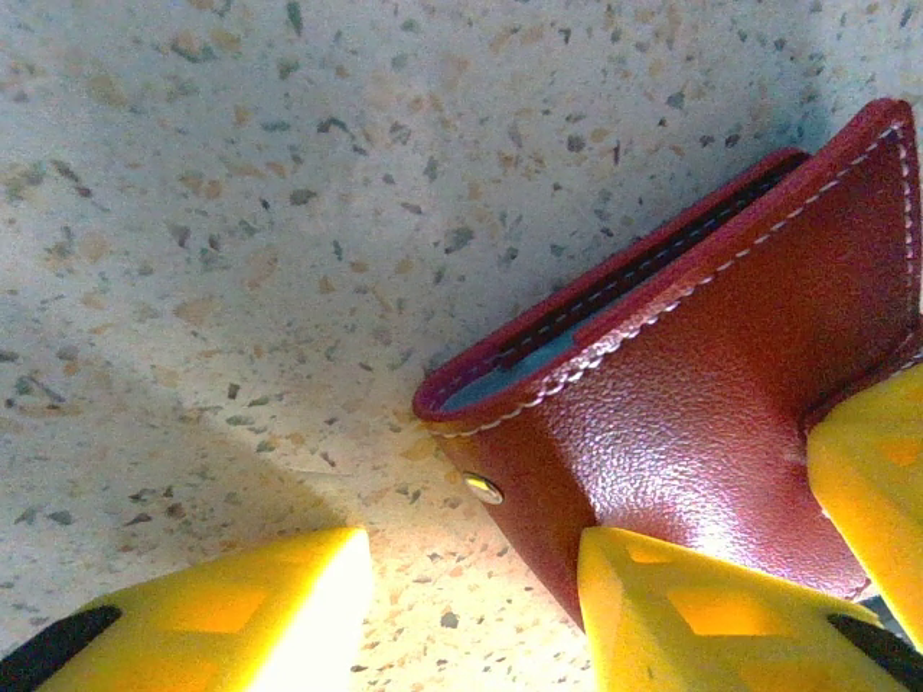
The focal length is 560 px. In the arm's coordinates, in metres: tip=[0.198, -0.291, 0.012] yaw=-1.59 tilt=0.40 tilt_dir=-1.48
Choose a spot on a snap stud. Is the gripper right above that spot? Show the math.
Snap stud: at (483, 489)
Going straight down, the gripper lands at: (458, 531)
Offset right in the image ≈ 0.000 m
Offset up in the image ≈ 0.017 m
Image right, in the arm's axes = (cos(yaw), sin(yaw)) = (cos(-1.59), sin(-1.59)) = (-0.019, -1.000)
Image up, in the arm's axes = (-sin(yaw), cos(yaw)) = (1.000, -0.019)
Move = offset right × image right + offset up × image up = 0.000 × (-0.019, -1.000) + 0.017 × (1.000, -0.019) = (0.017, 0.000) m
New position = tip + move = (0.198, -0.291) + (0.017, 0.000) = (0.215, -0.291) m
Length of the move = √(0.017² + 0.000²) = 0.017 m
Lined up (within 0.02 m)? 0.017 < 0.02, so yes
